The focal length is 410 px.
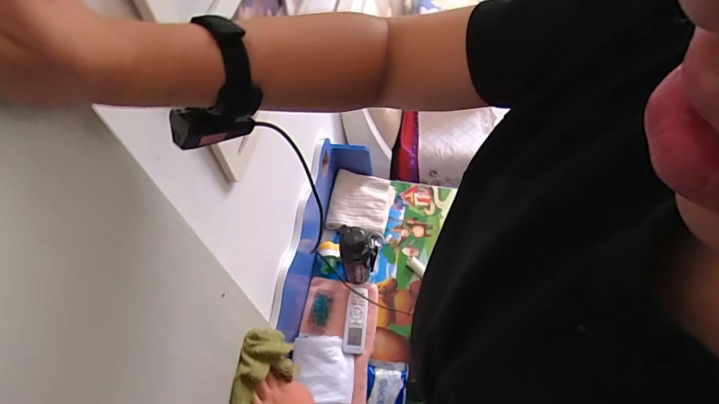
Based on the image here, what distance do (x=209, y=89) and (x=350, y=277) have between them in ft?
2.586

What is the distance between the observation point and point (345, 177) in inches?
47.39

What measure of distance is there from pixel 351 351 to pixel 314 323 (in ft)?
0.364

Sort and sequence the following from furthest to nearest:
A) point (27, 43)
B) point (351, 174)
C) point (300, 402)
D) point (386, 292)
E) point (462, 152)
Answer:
point (462, 152) > point (351, 174) > point (386, 292) > point (300, 402) > point (27, 43)

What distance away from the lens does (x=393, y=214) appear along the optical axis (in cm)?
119.7

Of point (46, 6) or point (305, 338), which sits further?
point (305, 338)

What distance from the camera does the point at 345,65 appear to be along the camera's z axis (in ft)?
1.261

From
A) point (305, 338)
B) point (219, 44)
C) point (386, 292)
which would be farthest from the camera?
point (386, 292)

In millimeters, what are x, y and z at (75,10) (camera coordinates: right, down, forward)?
(-156, -105, 222)

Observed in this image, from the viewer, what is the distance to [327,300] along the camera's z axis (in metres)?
1.032

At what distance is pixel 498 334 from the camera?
28.2cm

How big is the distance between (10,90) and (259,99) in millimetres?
160

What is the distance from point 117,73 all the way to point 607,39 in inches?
12.71

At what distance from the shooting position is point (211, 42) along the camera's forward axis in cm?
29.6

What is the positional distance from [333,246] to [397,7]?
1054 mm

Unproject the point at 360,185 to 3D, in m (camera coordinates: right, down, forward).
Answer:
(0.002, -0.047, 1.199)

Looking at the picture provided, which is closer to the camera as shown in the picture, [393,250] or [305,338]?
[305,338]

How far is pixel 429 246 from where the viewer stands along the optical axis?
1123 mm

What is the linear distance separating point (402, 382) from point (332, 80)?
0.787 m

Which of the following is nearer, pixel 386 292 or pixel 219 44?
pixel 219 44

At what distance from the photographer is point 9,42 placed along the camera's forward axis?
19.4cm

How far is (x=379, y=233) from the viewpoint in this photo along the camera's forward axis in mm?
1134

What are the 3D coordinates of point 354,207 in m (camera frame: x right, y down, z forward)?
(-0.015, 0.015, 1.170)
